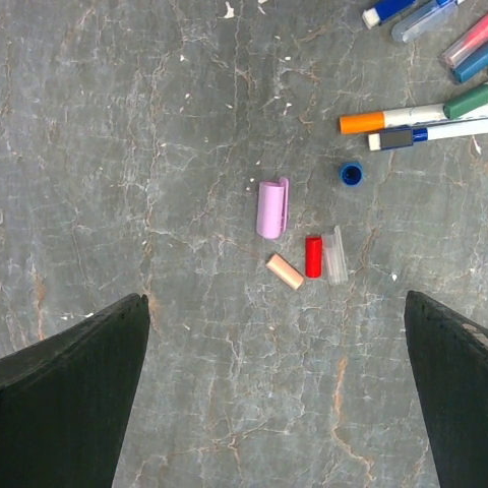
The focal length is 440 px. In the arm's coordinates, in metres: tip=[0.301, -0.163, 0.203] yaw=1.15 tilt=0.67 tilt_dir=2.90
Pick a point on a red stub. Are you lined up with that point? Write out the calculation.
Red stub: at (313, 256)
Where the gripper would land if it went straight down: (312, 213)
Gap right in the image ≈ 0.002 m
Gap up in the image ≈ -0.032 m
Image right, in the arm's axes = (cos(yaw), sin(yaw)) = (cos(1.15), sin(1.15)) = (0.408, 0.913)
Image up, in the arm's axes = (-sin(yaw), cos(yaw)) = (-0.913, 0.408)
Move = gap right × image right + gap up × image up = 0.002 × (0.408, 0.913) + (-0.032) × (-0.913, 0.408) = (0.030, -0.011) m
Target = tip + move = (0.301, -0.163) + (0.030, -0.011) = (0.331, -0.174) m
Distance to move = √(0.030² + (-0.011)²) = 0.032 m
Lined up (within 0.02 m)? 0.032 ≥ 0.02, so no
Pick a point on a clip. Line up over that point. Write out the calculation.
Clip: at (272, 207)
Where the gripper would land if it went straight down: (312, 213)
Gap right in the image ≈ -0.027 m
Gap up in the image ≈ 0.007 m
Image right, in the arm's axes = (cos(yaw), sin(yaw)) = (cos(1.15), sin(1.15)) = (0.408, 0.913)
Image up, in the arm's axes = (-sin(yaw), cos(yaw)) = (-0.913, 0.408)
Move = gap right × image right + gap up × image up = -0.027 × (0.408, 0.913) + 0.007 × (-0.913, 0.408) = (-0.017, -0.022) m
Target = tip + move = (0.301, -0.163) + (-0.017, -0.022) = (0.284, -0.185) m
Distance to move = √((-0.017)² + (-0.022)²) = 0.028 m
Lined up to begin with (within 0.02 m)? 0.028 ≥ 0.02, so no
